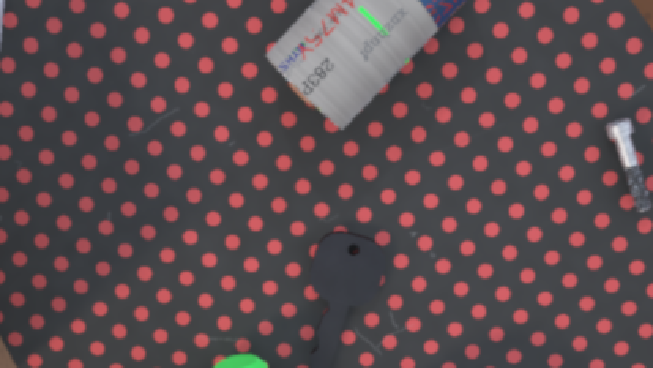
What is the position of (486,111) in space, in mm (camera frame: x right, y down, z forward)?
(53, -24, 253)

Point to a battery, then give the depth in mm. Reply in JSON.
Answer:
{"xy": [376, 18], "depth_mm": 216}

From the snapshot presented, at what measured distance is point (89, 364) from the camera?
10.33 inches

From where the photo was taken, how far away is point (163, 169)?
10.00 inches

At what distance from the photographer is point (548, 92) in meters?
0.253

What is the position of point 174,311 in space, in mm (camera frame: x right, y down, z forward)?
(-53, 44, 261)

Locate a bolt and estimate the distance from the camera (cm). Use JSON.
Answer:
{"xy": [630, 161], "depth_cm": 25.0}

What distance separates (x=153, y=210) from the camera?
25.6cm

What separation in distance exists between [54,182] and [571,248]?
17.7cm

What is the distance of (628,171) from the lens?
252 millimetres

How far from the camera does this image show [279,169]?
0.255 meters

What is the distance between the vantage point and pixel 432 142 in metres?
0.254

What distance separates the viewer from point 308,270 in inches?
10.21

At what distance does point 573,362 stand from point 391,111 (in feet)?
0.355
